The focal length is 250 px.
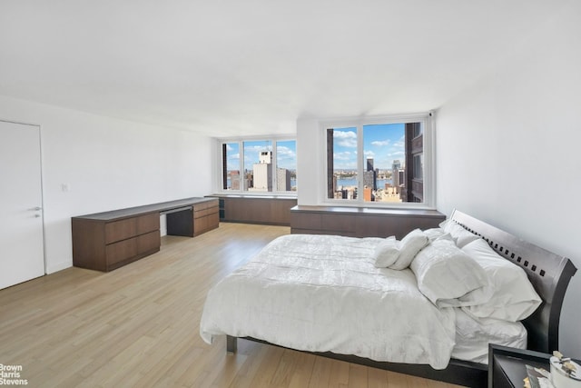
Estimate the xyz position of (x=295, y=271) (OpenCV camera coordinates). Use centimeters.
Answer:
(4, 67, 222)

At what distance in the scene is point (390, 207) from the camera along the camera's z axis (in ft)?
16.0

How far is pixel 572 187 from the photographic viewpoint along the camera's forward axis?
5.22ft

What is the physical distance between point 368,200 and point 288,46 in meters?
3.70

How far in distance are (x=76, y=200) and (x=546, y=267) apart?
565 centimetres

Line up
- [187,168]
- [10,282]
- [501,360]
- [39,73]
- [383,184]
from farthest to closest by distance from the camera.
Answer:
[187,168], [383,184], [10,282], [39,73], [501,360]

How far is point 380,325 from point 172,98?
11.9 ft

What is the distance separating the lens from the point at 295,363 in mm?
1972

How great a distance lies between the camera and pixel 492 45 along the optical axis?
212cm

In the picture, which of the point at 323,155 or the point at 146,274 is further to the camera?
the point at 323,155

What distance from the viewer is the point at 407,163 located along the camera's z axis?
4.95 metres

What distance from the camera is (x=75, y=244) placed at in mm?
4020

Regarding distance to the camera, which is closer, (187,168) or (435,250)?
(435,250)

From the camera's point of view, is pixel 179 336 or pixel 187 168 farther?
pixel 187 168

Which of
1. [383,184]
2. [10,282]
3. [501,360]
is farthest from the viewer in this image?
[383,184]

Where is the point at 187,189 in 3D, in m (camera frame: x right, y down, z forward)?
(-2.75, -0.12, 6.77)

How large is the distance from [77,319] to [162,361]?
1302 millimetres

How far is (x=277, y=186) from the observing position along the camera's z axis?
7512 mm

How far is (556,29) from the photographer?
5.63ft

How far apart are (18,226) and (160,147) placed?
2.91 m

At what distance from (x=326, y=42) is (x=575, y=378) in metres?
2.37

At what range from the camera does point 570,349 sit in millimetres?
1623

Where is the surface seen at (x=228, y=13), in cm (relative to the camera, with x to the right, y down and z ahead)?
(-41, -118, 166)
